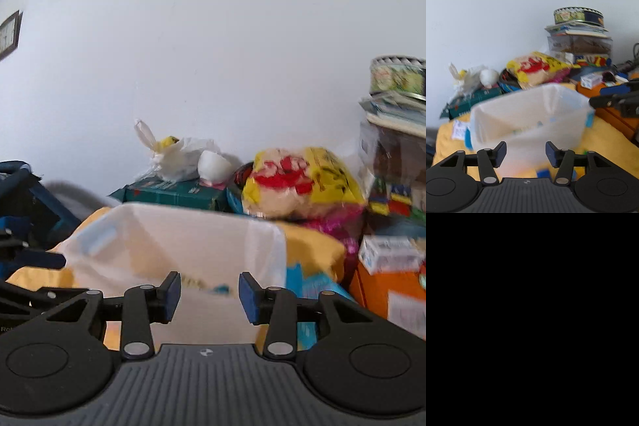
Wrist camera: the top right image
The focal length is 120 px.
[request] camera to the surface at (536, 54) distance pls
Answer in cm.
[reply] The camera is 56.4 centimeters from the surface at (536, 54).
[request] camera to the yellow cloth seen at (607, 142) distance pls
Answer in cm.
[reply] The camera is 31.1 centimeters from the yellow cloth seen at (607, 142).
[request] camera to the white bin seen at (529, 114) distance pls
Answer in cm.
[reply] The camera is 39.5 centimeters from the white bin seen at (529, 114).
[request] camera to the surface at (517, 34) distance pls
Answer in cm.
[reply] The camera is 60.3 centimeters from the surface at (517, 34).
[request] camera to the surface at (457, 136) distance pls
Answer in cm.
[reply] The camera is 36.8 centimeters from the surface at (457, 136).
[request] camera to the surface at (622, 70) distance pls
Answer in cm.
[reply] The camera is 44.5 centimeters from the surface at (622, 70).
